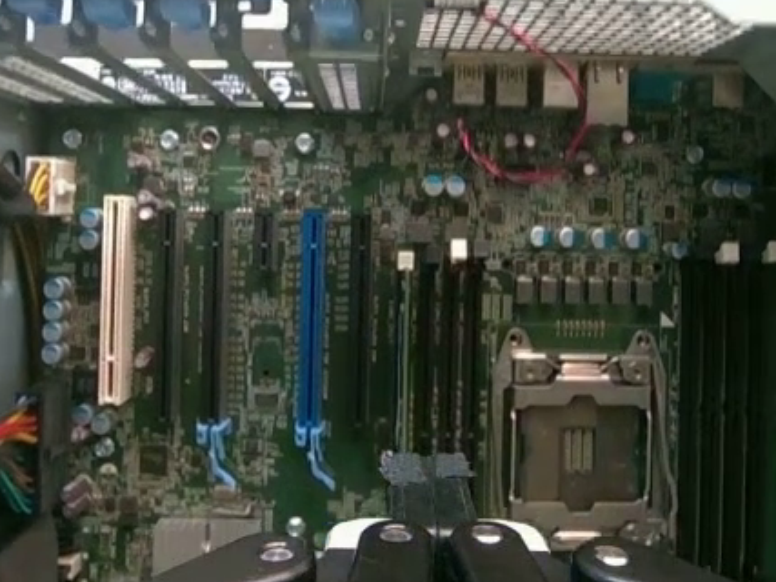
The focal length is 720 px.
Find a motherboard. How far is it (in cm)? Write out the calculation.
Pixel: (295, 297)
Edges: (44, 359), (683, 300)
Span in pixels = √((683 − 44)² + (359 − 300)²) = 642 px
Actual span ≈ 27.6 cm
Depth = focal length × actual span / span in pixels = 720 × 27.6 / 642 = 31.0 cm
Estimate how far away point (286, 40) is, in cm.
20.4
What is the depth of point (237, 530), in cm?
30.2
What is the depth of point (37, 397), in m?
0.285
